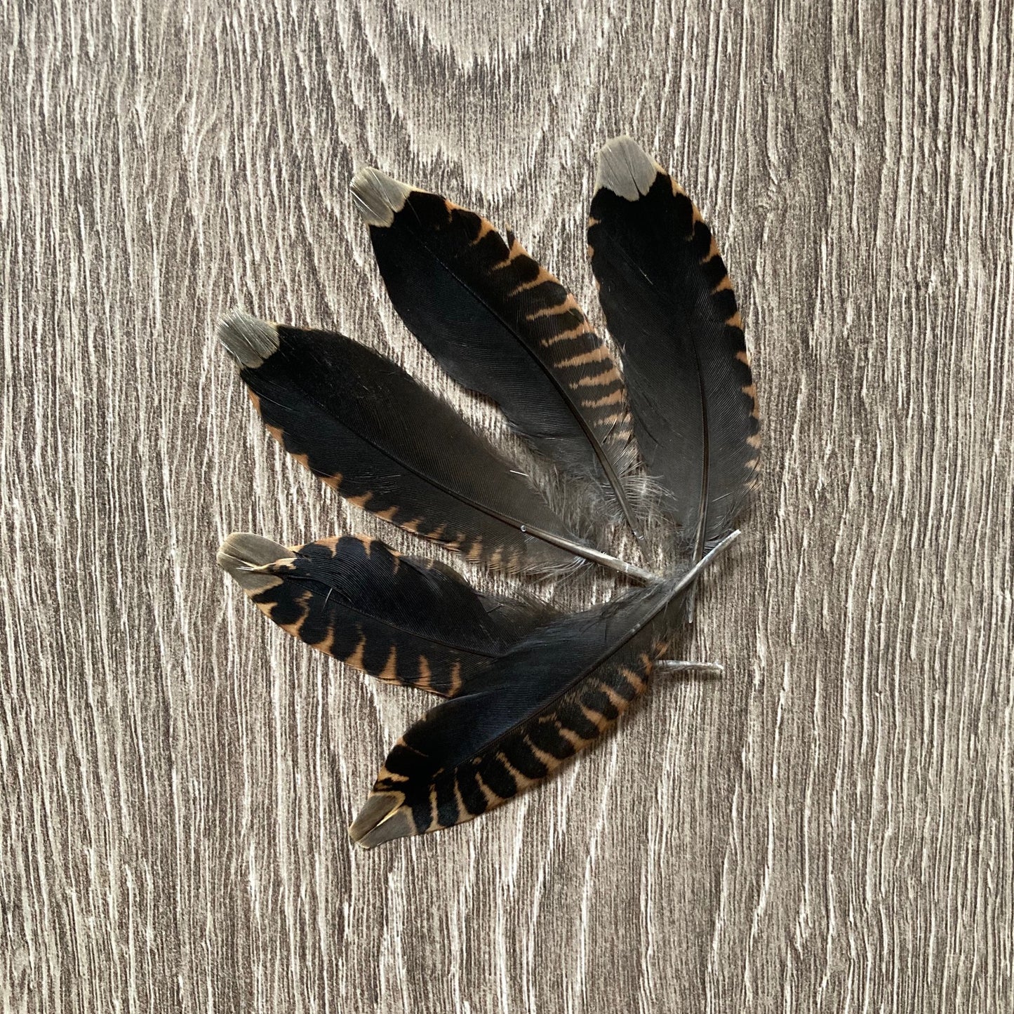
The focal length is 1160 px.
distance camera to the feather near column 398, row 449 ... 18.7 centimeters.
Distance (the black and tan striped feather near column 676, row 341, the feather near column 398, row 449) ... 4.9 centimeters.
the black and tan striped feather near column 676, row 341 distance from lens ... 18.8 centimeters.
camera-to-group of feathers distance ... 18.9 centimeters.
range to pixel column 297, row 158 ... 19.2 centimeters.
